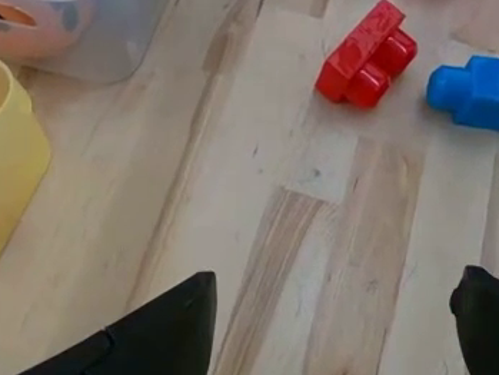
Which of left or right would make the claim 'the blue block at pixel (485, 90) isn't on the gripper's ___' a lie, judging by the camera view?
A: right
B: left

A

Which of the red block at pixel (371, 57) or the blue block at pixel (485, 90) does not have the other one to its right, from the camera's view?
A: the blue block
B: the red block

A

